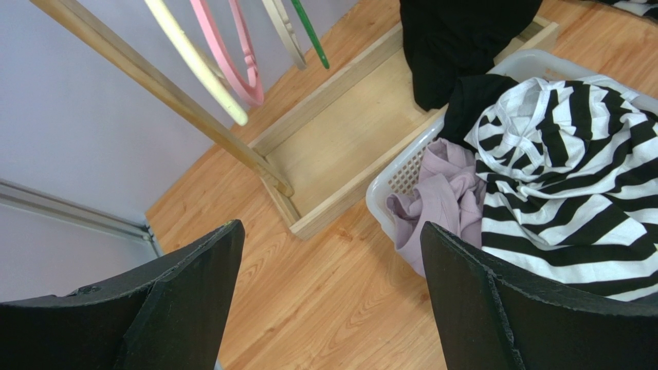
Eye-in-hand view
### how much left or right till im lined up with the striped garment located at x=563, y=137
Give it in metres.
Right 0.276 m.

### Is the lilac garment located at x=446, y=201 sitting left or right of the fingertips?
Right.

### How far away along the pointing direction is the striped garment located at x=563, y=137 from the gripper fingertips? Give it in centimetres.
Roughly 22.4 cm.

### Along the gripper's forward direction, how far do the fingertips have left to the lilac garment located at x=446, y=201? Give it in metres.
Roughly 0.178 m.

